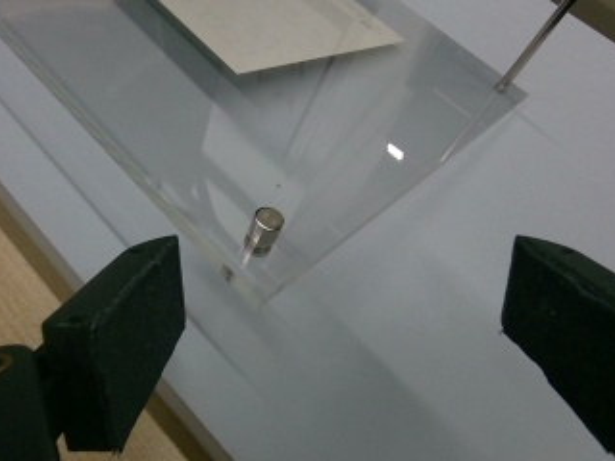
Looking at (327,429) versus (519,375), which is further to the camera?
(519,375)

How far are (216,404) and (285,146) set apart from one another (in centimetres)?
10.5

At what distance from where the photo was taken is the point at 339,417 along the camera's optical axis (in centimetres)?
11.6

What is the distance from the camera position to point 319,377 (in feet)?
0.399

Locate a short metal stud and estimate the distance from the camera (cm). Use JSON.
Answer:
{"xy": [264, 231], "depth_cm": 14.0}

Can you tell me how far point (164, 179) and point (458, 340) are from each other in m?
0.118

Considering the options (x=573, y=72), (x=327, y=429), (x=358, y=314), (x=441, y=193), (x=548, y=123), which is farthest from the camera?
(x=573, y=72)

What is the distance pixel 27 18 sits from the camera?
17.8 centimetres

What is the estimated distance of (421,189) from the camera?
183 millimetres

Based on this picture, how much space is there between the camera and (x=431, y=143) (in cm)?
20.6

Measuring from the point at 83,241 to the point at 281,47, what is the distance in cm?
14.3

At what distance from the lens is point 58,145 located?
0.147 m

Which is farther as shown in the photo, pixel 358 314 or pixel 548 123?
pixel 548 123

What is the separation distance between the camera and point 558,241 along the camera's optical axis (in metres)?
0.190

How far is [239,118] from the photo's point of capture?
17.6 cm

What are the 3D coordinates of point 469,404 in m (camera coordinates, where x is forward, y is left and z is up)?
(0.131, -0.051, -0.055)

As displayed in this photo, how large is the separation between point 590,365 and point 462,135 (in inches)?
6.56

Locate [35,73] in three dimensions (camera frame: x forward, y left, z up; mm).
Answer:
(158, 104, 60)
